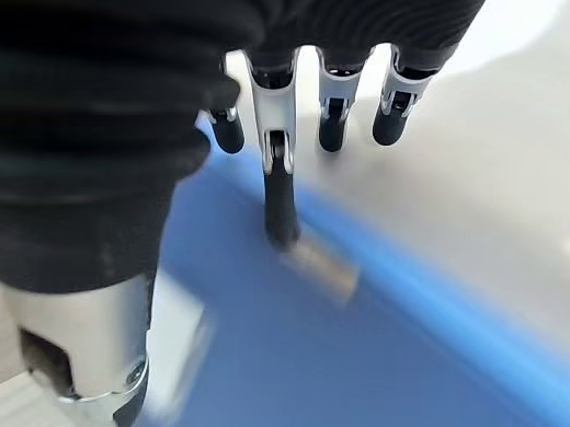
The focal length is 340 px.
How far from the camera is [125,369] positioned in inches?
2.99

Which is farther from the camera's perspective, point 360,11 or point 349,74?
point 349,74

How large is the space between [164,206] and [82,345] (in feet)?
0.10

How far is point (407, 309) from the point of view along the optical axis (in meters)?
0.16

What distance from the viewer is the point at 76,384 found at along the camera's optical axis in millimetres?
71

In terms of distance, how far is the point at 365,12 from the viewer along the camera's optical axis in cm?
7.0

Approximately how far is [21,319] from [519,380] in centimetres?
17.5

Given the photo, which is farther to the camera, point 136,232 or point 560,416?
point 560,416

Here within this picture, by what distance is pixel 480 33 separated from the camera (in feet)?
0.57

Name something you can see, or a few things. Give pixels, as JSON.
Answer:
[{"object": "blue folder", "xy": [389, 381]}, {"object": "small metal clip", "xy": [320, 266]}]

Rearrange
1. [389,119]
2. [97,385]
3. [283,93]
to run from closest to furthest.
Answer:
[97,385], [283,93], [389,119]

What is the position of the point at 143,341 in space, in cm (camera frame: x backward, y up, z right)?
(-8.0, -3.0, -3.4)

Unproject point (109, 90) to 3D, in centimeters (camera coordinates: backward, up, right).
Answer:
(-4.6, 1.7, -2.4)

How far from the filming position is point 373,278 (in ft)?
0.56

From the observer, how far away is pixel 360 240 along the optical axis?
173mm

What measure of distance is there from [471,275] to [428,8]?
0.14 metres

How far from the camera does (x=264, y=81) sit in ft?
0.38
